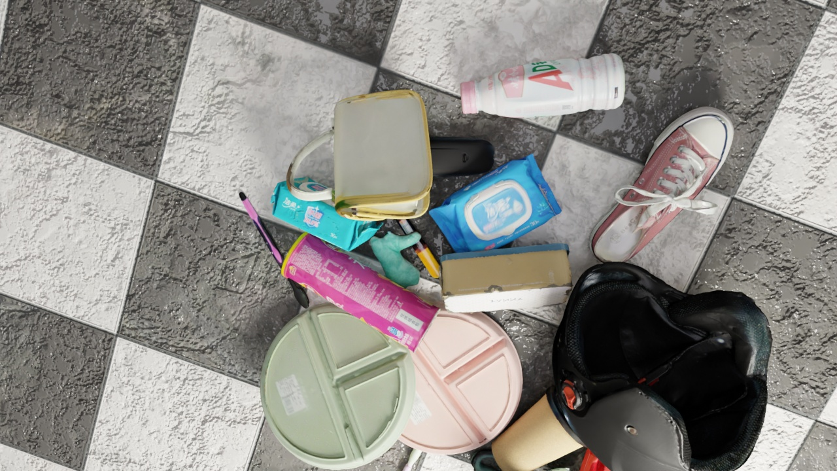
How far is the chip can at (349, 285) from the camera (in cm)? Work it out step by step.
Edge pixels: (287, 251), (425, 332)
Actual size parallel to the image plane ≈ 21.6 cm
Apparent size = sqrt((425 - 287)^2 + (332 - 251)^2) = 160 px
Focal length ≈ 600 px
Depth = focal length * actual size / apparent size = 600 * 21.6 / 160 = 81.0 cm
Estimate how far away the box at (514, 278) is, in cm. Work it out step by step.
Edge pixels: (441, 285), (570, 273)
Actual size parallel to the image plane ≈ 17.2 cm
Apparent size = sqrt((570 - 441)^2 + (285 - 273)^2) = 130 px
Depth = focal length * actual size / apparent size = 600 * 17.2 / 130 = 79.4 cm
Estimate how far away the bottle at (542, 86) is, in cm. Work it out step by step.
Edge pixels: (461, 98), (625, 80)
Actual size parallel to the image plane ≈ 20.7 cm
Apparent size = sqrt((625 - 461)^2 + (98 - 80)^2) = 165 px
Depth = focal length * actual size / apparent size = 600 * 20.7 / 165 = 75.3 cm
